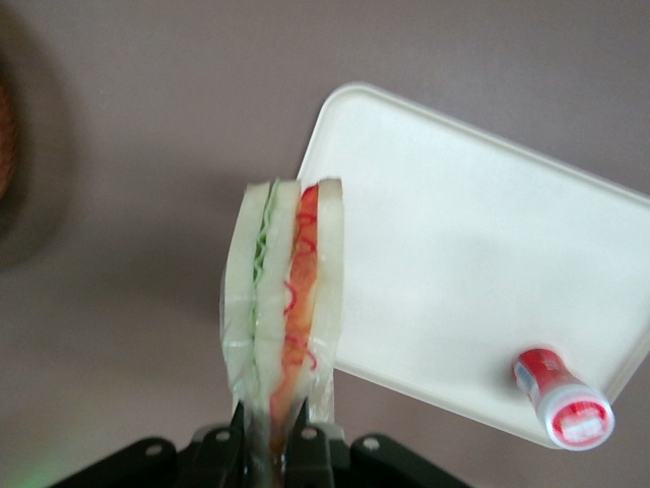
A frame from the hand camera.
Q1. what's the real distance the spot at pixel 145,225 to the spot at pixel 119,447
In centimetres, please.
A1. The distance is about 28.3 cm.

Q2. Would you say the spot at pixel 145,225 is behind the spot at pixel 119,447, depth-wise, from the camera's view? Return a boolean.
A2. false

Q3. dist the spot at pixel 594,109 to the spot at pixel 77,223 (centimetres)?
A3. About 50.5 cm, straight-line.

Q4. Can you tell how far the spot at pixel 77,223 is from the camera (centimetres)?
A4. Its depth is about 40.5 cm.

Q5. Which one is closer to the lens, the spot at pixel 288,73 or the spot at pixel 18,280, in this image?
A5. The nearer one is the spot at pixel 288,73.

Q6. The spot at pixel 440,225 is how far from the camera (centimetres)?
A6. Approximately 37.6 cm.

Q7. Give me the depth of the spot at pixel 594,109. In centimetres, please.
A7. I'd say 34.3 cm.

